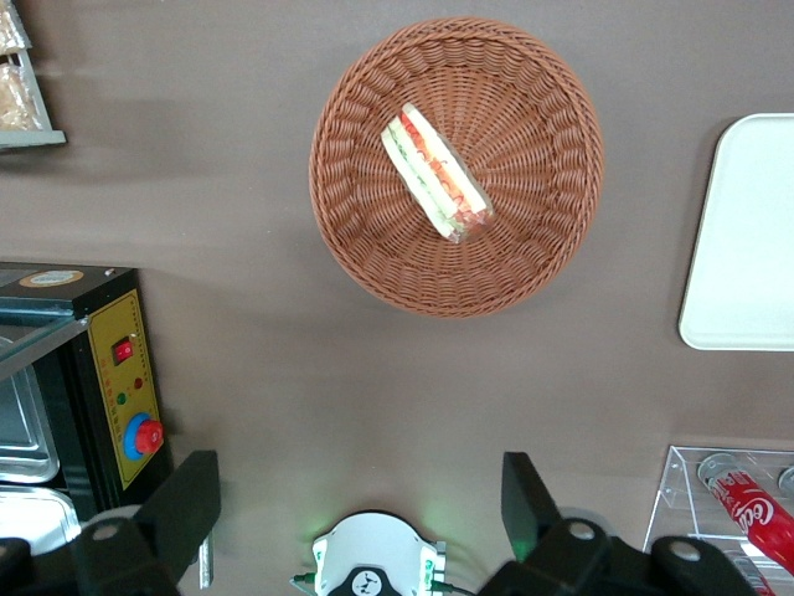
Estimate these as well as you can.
> To slide the cream tray seen at (751, 237) toward the centre of the photo, which side of it should I push, right or left? Answer in JSON.
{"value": "right"}
> If the sandwich seen at (434, 174) is to end up where the red button seen at (123, 352) is now, must it go right or left in the camera view? Answer in JSON.
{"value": "left"}
> If this photo were printed on thin paper and viewed from the front, which side would the cream tray seen at (751, 237) be on, right or left? Answer in JSON.
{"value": "right"}
